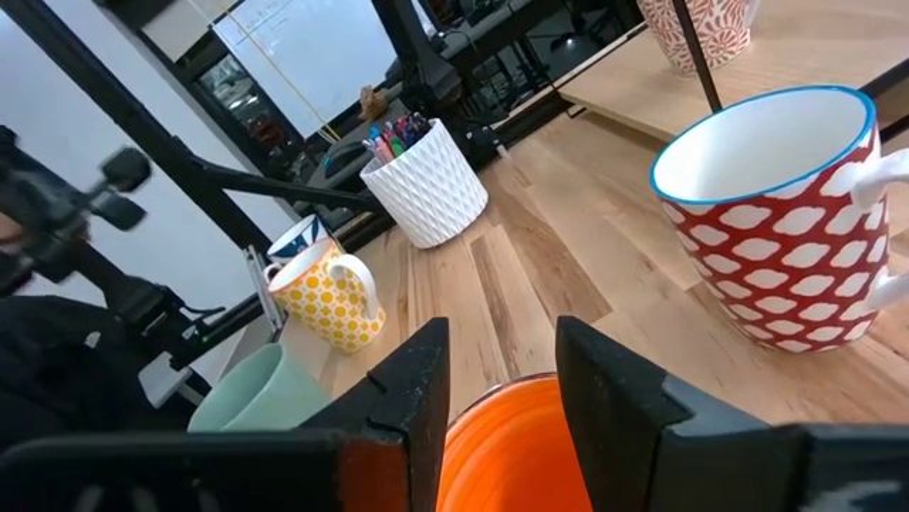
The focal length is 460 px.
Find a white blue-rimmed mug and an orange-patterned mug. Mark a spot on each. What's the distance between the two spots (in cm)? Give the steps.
White blue-rimmed mug: at (800, 140), depth ≈ 21.1 cm
Orange-patterned mug: at (323, 283), depth ≈ 45.1 cm
Offset in the image plane ≈ 30.3 cm
Depth offset = 45.1 - 21.1 = 24.0 cm
Distance = sqrt(offset in the image plane^2 + depth offset^2) = sqrt(30.3^2 + 24.0^2) = 38.7 cm
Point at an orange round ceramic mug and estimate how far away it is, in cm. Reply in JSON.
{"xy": [509, 464], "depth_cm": 18.0}
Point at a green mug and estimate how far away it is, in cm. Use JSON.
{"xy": [270, 396], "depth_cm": 31.4}
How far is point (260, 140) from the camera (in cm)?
332.5
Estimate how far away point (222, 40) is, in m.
2.979
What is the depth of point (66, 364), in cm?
109.5
